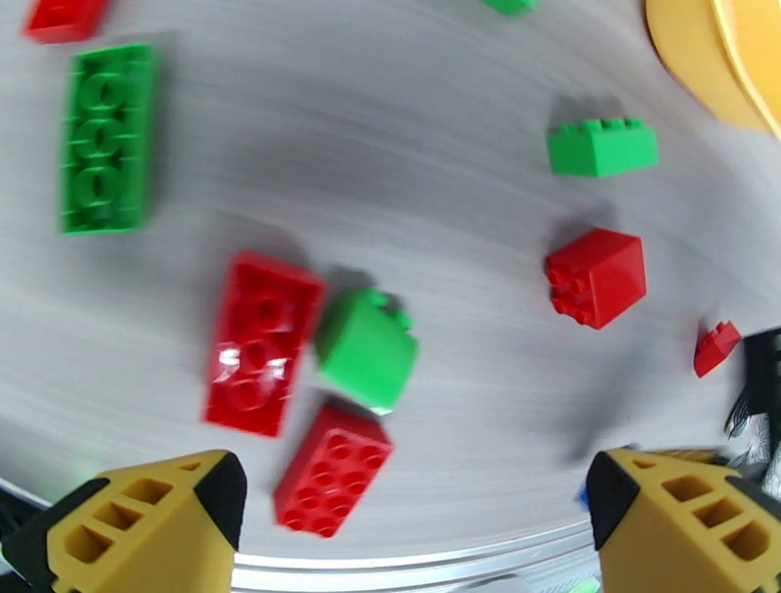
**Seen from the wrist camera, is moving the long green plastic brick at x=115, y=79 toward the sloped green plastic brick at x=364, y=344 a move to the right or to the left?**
right

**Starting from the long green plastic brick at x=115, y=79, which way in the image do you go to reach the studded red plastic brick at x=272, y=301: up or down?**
down

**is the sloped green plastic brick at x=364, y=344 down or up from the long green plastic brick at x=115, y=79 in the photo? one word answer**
down

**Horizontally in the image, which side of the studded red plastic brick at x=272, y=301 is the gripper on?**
right

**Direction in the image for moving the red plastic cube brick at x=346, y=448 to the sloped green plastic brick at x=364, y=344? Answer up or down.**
up

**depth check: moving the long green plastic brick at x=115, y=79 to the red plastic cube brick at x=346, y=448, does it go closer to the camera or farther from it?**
farther

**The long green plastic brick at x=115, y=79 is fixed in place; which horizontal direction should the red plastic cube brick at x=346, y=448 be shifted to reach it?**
left

